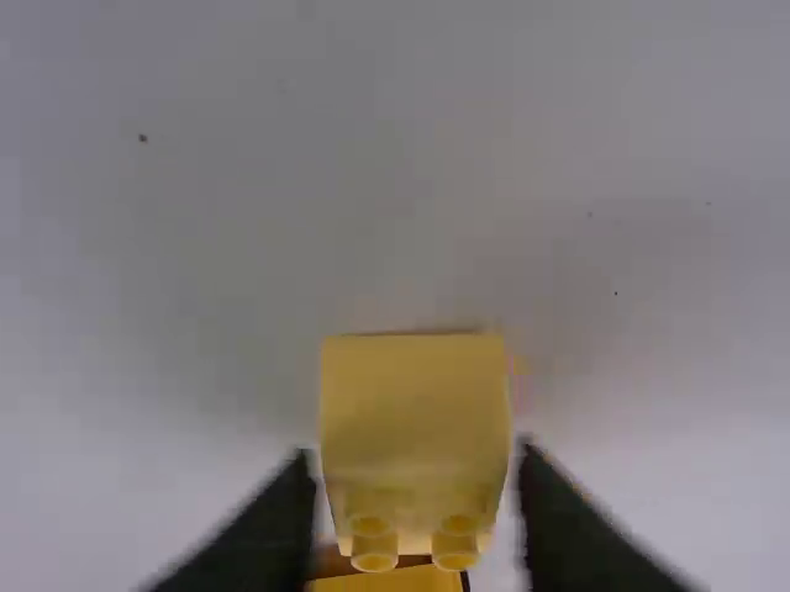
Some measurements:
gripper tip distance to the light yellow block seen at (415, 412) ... 2.0cm
